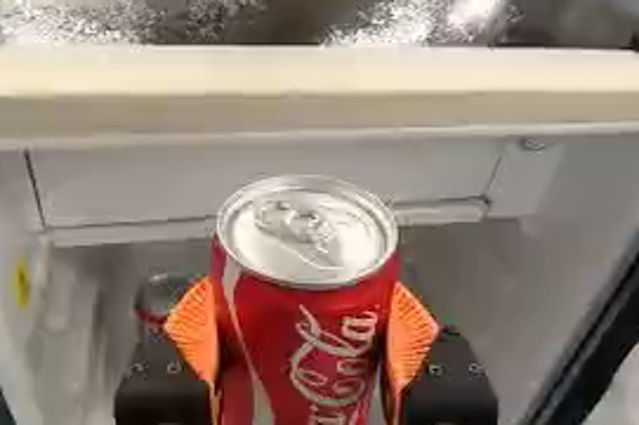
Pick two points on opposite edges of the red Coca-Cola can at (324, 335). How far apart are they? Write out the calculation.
True size ≈ 4.4 cm
Edges: (222, 335), (383, 335)
Size in pixels = 383 − 222 = 161 px
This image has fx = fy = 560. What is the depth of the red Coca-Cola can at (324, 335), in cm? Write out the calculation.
Distance from the camera = focal length × true size / size in pixels = 560 × 4.4 / 161 = 15.3 cm
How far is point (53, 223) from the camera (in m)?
0.379
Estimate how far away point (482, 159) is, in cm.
42.6
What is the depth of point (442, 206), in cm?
45.8
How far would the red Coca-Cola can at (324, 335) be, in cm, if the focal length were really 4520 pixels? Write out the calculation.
Distance from the camera = focal length × true size / size in pixels = 4520 × 4.4 / 161 = 123.5 cm
